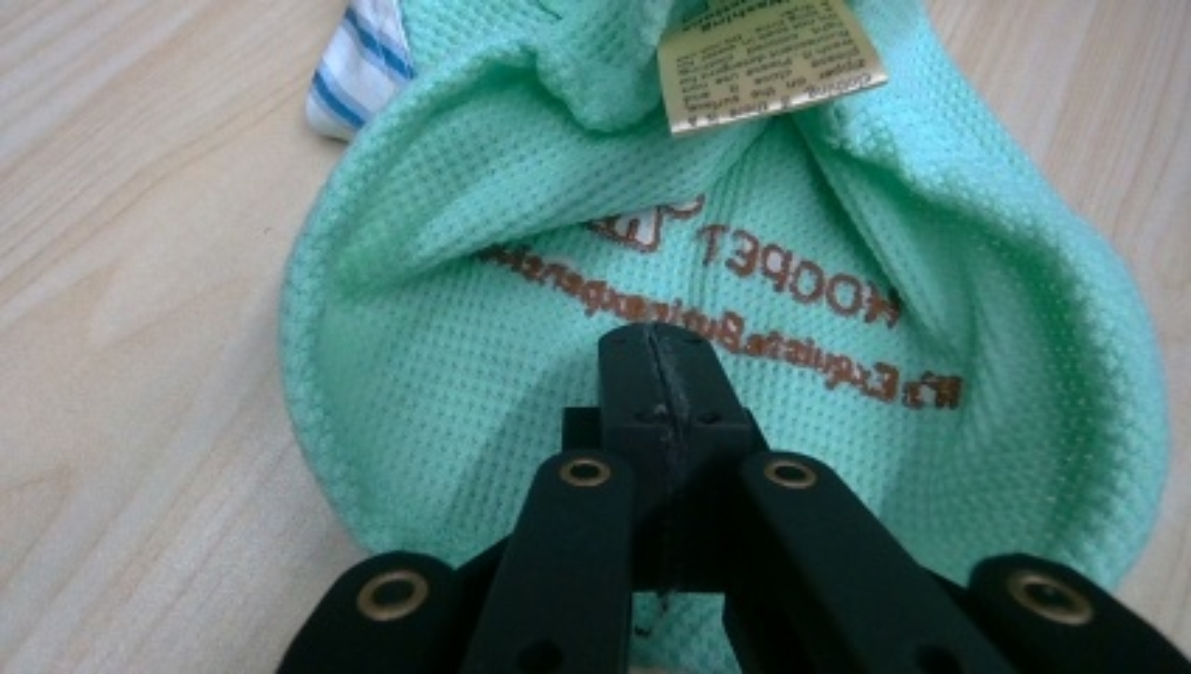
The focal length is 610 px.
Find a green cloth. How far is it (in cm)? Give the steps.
Pixel: (450, 324)
Edge pixels: (288, 267), (1139, 299)
Size in the image = √((1139 − 288)² + (299 − 267)²) = 852 px
Physical size ≈ 12.5 cm
Distance from the camera = focal length × physical size / size in the image = 610 × 12.5 / 852 = 8.9 cm
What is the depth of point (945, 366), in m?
0.100
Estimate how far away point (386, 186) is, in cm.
9.4
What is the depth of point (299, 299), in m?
0.088
